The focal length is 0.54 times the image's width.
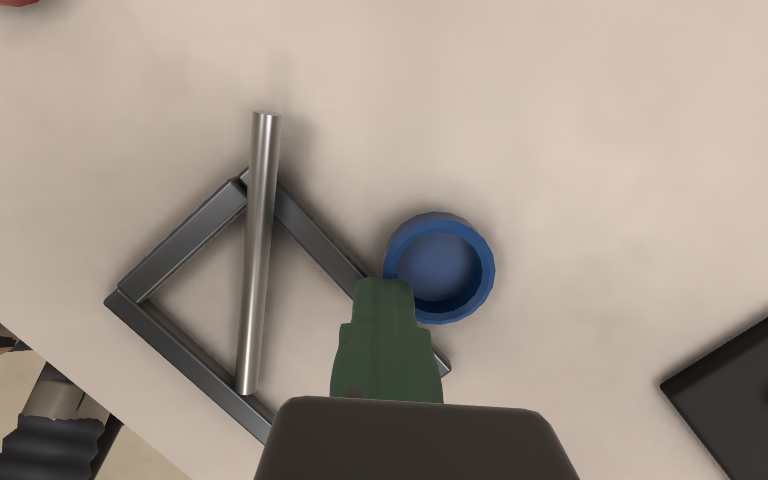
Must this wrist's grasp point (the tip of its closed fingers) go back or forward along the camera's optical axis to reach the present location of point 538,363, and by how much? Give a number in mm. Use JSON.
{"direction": "forward", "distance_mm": 23}

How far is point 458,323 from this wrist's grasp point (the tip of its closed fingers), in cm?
4.0

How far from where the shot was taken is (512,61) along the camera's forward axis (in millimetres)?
154

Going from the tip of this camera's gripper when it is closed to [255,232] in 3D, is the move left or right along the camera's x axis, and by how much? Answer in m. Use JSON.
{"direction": "left", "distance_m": 0.047}

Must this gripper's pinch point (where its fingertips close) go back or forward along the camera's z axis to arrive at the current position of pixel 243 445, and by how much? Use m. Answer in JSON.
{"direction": "forward", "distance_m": 0.037}

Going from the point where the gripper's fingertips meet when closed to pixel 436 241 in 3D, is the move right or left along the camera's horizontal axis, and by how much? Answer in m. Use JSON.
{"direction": "right", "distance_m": 0.022}

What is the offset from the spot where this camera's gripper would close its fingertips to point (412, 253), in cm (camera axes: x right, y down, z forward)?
(1.2, -1.7, 0.6)

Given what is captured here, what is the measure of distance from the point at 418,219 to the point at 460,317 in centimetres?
4.3

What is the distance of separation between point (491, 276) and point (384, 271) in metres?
0.041

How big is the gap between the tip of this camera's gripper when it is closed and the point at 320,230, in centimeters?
3.6

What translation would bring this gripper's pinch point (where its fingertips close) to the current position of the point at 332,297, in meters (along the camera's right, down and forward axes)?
(-0.022, 0.002, 0.014)

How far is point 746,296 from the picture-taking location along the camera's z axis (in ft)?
0.592

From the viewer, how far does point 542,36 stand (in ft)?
0.498

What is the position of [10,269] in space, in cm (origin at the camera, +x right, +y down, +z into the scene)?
(-15.8, 1.2, 17.8)

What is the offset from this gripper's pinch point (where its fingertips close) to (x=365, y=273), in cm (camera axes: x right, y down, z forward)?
(-0.7, -0.9, 0.4)

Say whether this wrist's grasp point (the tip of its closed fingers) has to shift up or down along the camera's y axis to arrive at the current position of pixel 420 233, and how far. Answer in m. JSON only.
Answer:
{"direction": "up", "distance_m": 0.025}

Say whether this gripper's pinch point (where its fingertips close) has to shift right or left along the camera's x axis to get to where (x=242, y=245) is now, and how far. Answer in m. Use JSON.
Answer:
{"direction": "left", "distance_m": 0.058}

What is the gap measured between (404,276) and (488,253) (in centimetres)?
3.6

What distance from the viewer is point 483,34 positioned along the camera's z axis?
152 mm

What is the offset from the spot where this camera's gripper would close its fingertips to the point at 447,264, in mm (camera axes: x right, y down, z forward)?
(27, -13, 7)
